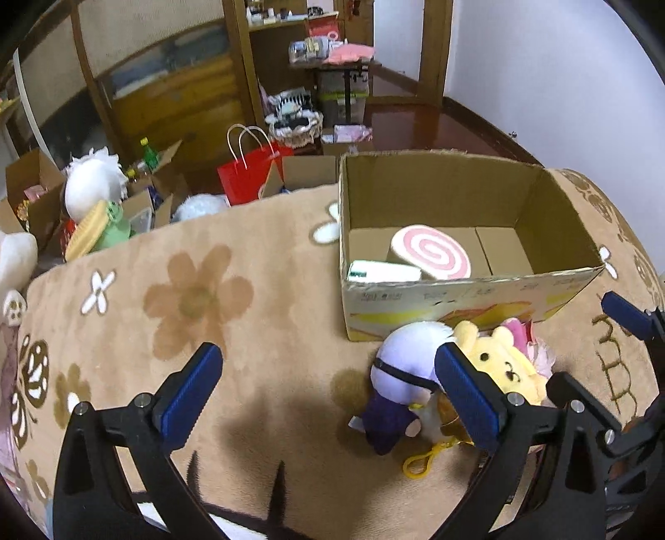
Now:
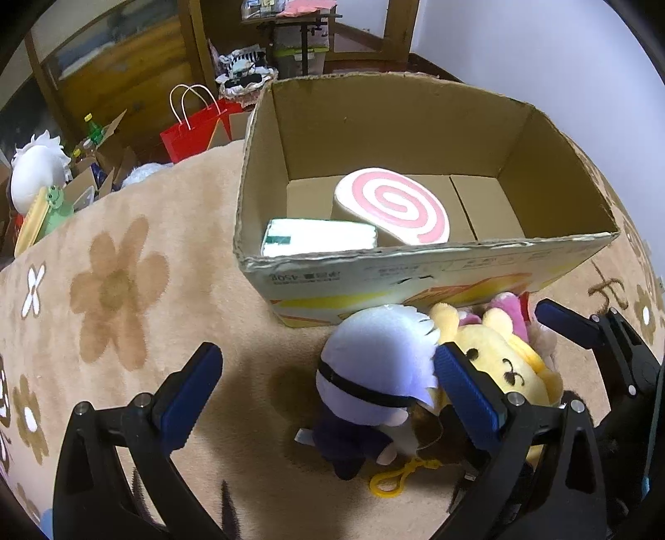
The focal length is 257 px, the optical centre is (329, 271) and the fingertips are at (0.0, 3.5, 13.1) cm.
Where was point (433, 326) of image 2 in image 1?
[451, 334]
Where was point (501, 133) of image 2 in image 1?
[516, 192]
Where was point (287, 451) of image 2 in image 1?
[340, 436]
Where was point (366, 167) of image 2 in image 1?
[412, 223]
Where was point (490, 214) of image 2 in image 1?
[506, 257]
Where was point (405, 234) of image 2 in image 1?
[439, 274]
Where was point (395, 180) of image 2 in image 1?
[433, 235]
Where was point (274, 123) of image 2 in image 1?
[346, 188]
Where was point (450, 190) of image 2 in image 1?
[475, 240]
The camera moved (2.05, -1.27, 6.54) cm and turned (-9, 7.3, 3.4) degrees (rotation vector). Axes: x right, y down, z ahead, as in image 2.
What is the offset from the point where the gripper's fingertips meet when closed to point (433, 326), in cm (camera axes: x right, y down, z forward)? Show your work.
In image 1: (451, 334)
Lens distortion: too large to triangulate
Estimated depth: about 12.1 cm
Right of the camera: about 5.3 cm
Down from the camera: about 2.8 cm
From the fingertips = (right, down, depth) - fingertips = (5.3, 2.8, 12.1) - (0.0, 3.5, 13.1) = (5.3, -0.7, -1.0) cm
Is that point where the fingertips would close? no
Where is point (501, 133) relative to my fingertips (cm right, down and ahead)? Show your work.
In image 1: (516, 192)
Lens distortion: too large to triangulate
Estimated depth: about 17.7 cm
Right of the camera: about 16.4 cm
Down from the camera: about -13.1 cm
From the fingertips = (right, down, depth) - fingertips = (16.4, -13.1, 17.7) - (0.0, 3.5, 13.1) = (16.4, -16.6, 4.6) cm
Is that point where the fingertips would close? no
